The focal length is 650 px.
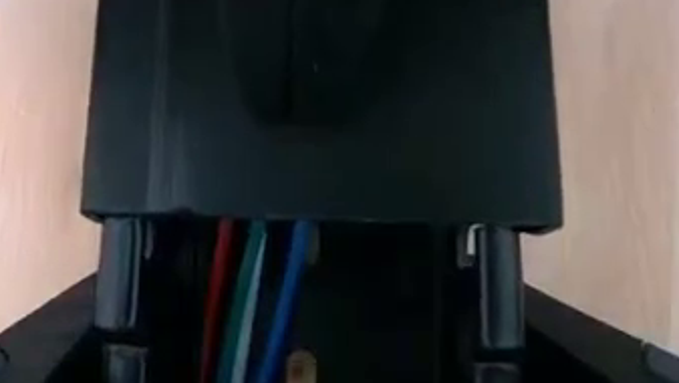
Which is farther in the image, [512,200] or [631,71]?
[631,71]

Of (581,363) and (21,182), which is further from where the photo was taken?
(21,182)

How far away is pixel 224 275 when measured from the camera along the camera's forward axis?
0.088 meters

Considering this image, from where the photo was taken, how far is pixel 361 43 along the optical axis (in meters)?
0.068

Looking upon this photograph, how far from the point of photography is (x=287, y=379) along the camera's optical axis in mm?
93

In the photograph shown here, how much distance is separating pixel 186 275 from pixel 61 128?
50 mm

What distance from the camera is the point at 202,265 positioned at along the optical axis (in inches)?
3.50

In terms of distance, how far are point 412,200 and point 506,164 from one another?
0.011 m

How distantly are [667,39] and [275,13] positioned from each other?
8.7 centimetres

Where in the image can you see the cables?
[275,329]

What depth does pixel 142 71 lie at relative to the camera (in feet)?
0.241

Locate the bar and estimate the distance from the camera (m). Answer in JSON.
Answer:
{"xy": [317, 55], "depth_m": 0.067}

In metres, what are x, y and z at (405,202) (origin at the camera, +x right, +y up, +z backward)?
(0.007, -0.001, -0.072)

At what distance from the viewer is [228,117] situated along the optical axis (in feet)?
0.239

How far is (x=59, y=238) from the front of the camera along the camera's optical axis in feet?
0.368

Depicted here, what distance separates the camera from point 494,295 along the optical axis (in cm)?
7.7

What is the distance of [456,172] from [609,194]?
5.5 centimetres

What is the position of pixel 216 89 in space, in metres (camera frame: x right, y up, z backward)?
(-0.014, 0.012, -0.073)
